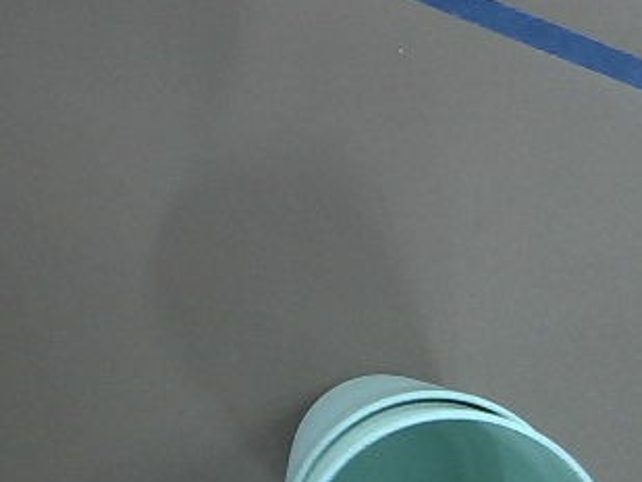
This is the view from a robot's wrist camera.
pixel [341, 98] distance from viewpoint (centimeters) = 31.4
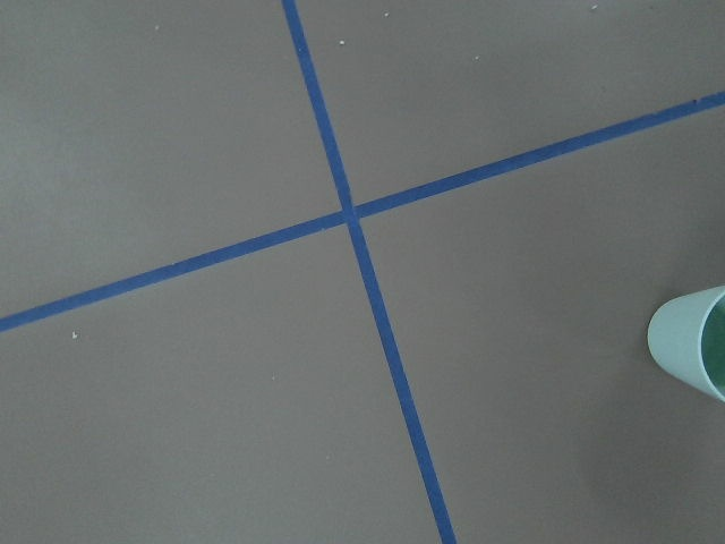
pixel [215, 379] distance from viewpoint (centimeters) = 38.4
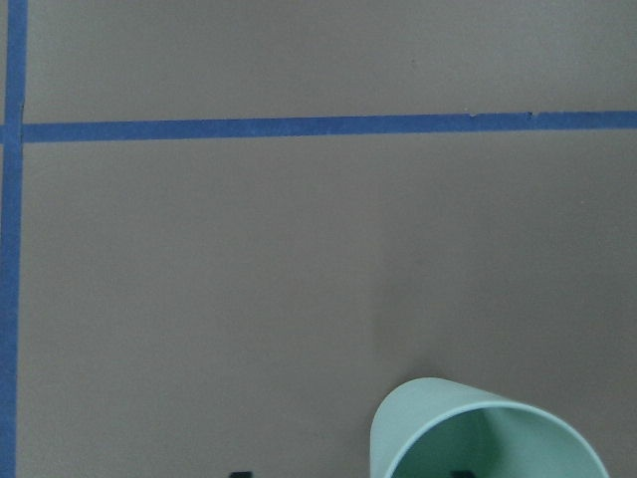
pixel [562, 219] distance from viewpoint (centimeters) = 23.4
